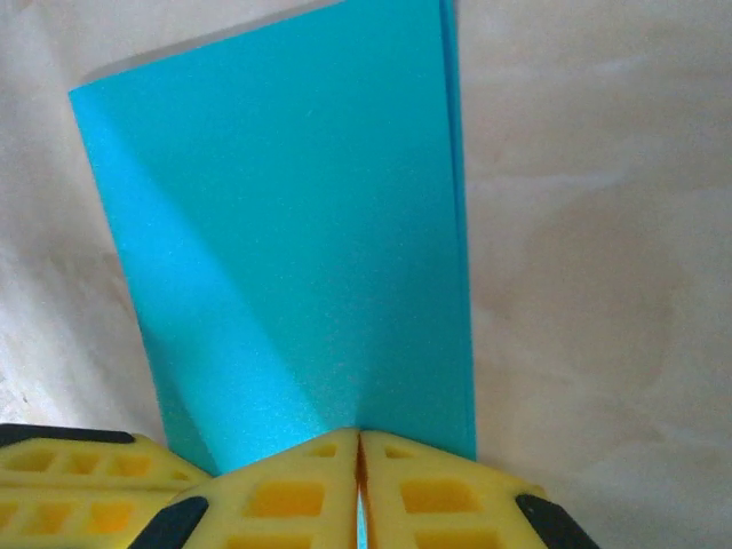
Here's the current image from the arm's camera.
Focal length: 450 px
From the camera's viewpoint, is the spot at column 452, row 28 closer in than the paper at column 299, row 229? yes
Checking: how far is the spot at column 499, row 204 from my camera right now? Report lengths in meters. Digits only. 0.063
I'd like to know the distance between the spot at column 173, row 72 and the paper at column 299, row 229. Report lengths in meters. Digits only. 0.042
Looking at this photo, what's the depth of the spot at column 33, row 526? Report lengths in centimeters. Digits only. 9.9
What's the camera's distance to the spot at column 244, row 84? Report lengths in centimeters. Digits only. 8.1
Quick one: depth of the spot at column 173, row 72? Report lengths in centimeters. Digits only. 9.0
